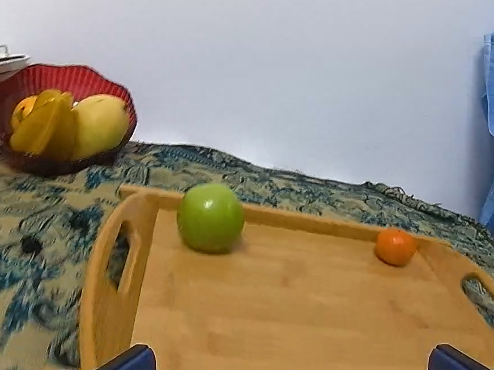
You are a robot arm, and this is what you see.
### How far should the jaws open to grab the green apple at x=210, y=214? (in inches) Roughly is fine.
Somewhere near 2 inches.

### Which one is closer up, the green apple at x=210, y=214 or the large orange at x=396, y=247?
The green apple is in front.

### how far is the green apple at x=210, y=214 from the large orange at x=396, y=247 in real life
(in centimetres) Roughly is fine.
approx 20 centimetres

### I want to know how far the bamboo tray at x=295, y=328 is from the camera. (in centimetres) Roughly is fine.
Close to 31 centimetres.

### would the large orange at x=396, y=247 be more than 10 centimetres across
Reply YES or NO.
NO

